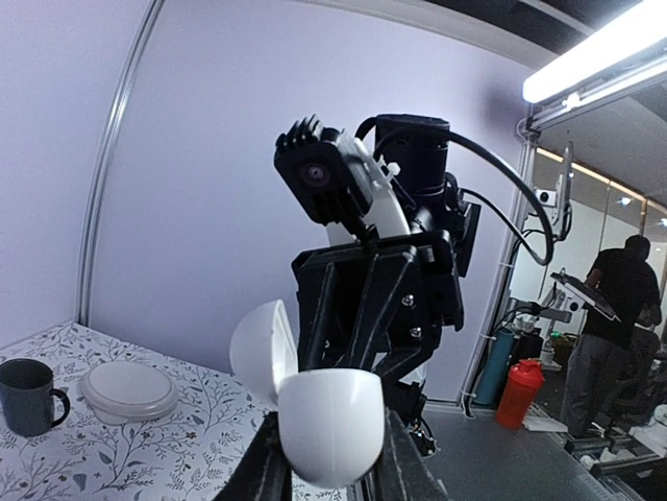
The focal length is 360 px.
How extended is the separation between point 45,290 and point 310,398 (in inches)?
34.03

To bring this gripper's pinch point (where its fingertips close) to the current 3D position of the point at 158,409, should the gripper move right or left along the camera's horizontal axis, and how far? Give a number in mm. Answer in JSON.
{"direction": "left", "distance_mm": 290}

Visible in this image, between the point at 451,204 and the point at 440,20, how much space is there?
7.915 ft

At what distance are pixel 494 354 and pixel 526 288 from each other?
0.18m

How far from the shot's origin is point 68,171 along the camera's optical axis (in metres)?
0.65

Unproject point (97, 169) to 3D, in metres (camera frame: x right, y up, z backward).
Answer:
(-0.585, 0.191, -0.748)

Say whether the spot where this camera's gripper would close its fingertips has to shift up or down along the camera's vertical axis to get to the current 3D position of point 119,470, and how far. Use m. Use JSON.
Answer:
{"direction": "down", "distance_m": 0.251}

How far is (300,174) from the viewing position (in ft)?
0.55

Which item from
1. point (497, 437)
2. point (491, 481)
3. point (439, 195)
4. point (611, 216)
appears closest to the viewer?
point (439, 195)

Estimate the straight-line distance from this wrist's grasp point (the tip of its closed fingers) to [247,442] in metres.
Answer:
0.53

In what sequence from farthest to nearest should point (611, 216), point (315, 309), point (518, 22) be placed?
point (611, 216) → point (518, 22) → point (315, 309)

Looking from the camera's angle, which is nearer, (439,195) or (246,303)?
(439,195)

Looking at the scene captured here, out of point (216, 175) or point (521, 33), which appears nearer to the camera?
point (216, 175)

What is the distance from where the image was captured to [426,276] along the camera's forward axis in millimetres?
200

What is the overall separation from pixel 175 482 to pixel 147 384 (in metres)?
0.23

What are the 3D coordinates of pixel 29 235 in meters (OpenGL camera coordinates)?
(-0.623, 0.022, -0.554)

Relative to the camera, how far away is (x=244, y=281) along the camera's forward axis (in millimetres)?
791

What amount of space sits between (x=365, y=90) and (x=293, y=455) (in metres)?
0.81

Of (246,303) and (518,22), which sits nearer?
(246,303)

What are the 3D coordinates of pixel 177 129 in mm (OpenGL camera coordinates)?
(-365, 276, -766)

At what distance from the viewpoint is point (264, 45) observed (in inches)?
29.66

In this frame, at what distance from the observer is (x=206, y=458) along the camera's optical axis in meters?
0.45

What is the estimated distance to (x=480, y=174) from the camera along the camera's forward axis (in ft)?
2.59

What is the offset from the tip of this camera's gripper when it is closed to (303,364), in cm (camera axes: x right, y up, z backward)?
(-1.3, -0.4, -6.6)

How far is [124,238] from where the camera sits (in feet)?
2.56

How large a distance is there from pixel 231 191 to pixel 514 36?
2472mm

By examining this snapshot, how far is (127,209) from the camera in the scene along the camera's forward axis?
776 millimetres
